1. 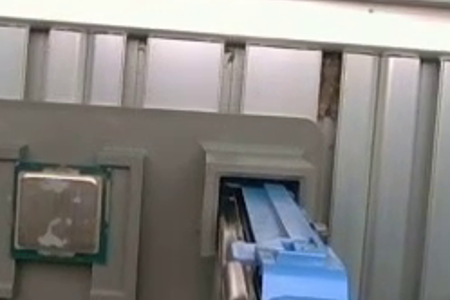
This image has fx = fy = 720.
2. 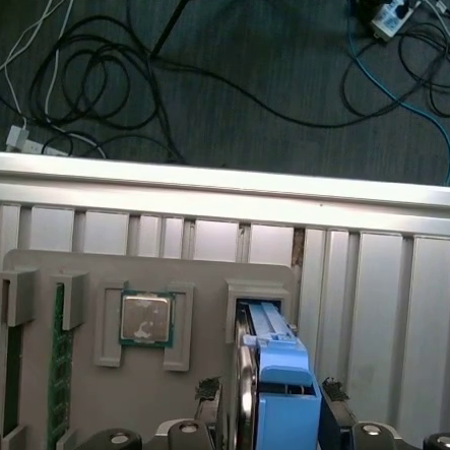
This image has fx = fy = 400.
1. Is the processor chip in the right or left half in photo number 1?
Left
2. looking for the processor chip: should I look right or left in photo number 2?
Left
